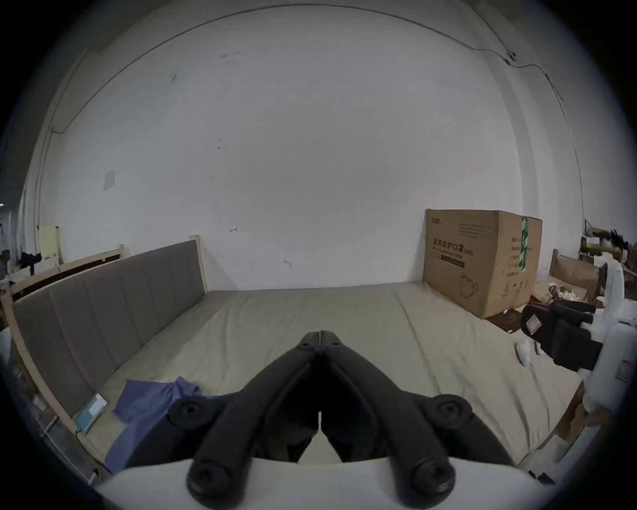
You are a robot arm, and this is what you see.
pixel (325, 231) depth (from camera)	112.3 centimetres
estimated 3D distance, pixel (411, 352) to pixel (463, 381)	20.6 centimetres
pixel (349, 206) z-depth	109.8 centimetres
